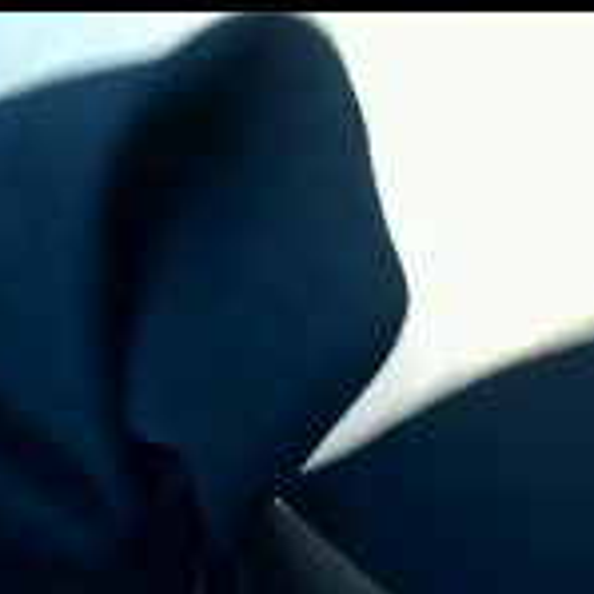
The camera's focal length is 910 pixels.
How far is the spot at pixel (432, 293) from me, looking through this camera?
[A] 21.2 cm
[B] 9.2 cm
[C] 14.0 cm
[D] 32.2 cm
D
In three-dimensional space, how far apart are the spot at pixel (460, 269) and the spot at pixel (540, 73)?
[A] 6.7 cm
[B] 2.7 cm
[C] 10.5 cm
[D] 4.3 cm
A
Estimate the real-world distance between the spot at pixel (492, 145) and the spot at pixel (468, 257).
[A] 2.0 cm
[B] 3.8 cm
B
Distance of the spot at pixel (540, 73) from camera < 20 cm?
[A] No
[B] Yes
A
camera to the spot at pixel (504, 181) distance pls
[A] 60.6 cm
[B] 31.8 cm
B
